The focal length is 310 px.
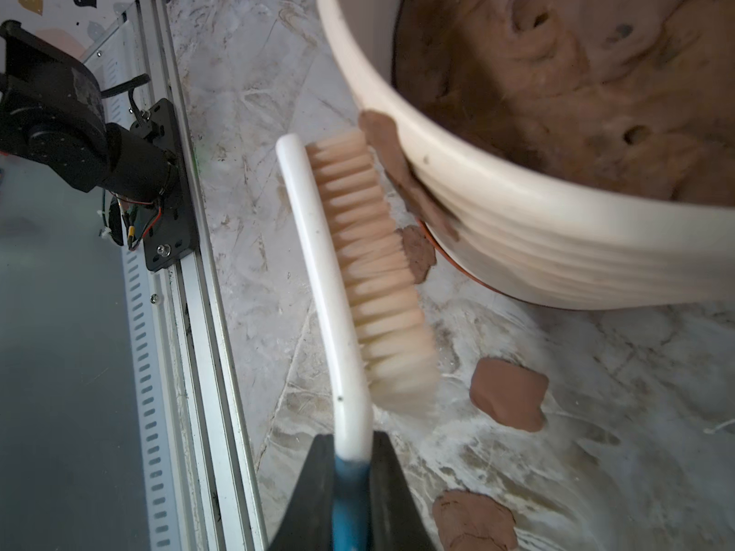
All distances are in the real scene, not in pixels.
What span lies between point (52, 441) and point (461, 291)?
0.499 m

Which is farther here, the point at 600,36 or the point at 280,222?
the point at 280,222

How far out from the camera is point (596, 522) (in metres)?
0.185

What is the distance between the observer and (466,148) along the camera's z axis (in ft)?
0.219

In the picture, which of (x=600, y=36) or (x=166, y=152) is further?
(x=166, y=152)

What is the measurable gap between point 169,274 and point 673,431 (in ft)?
1.400

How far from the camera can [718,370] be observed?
7.05 inches

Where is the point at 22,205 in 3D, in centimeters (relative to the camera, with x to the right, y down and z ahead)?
(-55.8, -10.6, 46.9)

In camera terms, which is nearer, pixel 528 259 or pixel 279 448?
pixel 528 259

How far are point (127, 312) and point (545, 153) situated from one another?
421 mm

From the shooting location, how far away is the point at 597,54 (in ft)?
0.387

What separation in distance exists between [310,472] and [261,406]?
218 millimetres

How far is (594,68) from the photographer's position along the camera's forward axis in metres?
0.118

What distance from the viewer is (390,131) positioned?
3.08 inches

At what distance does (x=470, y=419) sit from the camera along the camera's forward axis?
21.4cm

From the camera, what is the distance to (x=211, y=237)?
0.321 metres

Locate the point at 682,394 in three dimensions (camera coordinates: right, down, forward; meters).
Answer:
(0.175, 0.062, 0.182)

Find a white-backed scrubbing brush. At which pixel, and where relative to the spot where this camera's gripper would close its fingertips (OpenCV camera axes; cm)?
(327,267), offset (-0.7, -5.2, -0.8)
